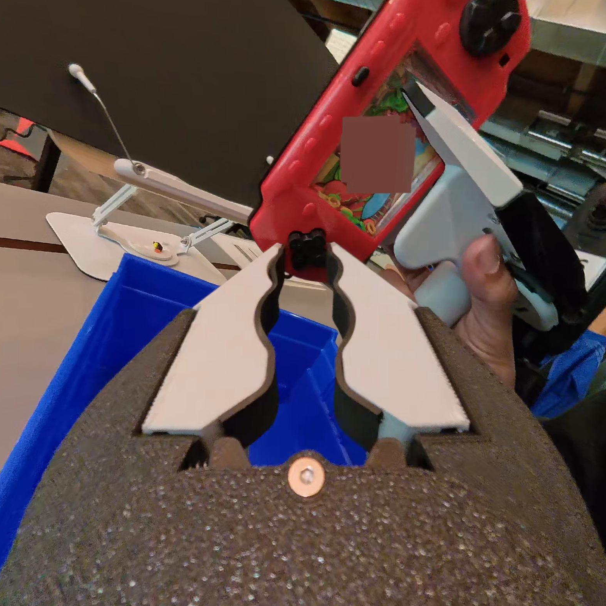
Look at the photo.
Q: Tell me the distance from the camera to the thin rod seen at <114, 127>. I need it in centimeters. Answer in JSON.
A: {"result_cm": 28.2}
Q: Compare the depth of the small black cross knob seen at <305, 254> and the blue bin seen at <145, 312>. Which is farther? Answer in JSON.
A: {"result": "blue bin"}
Q: What's the camera's distance to the red handheld game toy seen at <391, 75>? I need it in centimeters. Answer in JSON.
A: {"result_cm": 12.3}
Q: Roughly how far is the large black panel seen at <130, 26> from the spot at <11, 423> in the actual scene? I need it in centimeters. Answer in JSON.
A: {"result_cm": 35.0}
Q: The large black panel seen at <130, 26> is less than 60 centimeters from camera, true? Answer in JSON.
A: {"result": true}
Q: What distance is the spot at <312, 438> from the camera at? I need it in centimeters. Answer in JSON.
A: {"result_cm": 29.6}
Q: Tell which is farther away: the spot at <243, 170> or the spot at <56, 446>. Answer in JSON.
A: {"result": "spot at <243, 170>"}
Q: From where this photo was taken, how far away is the spot at <276, 73>? I need it in centimeters. Answer in JSON.
A: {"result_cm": 41.5}
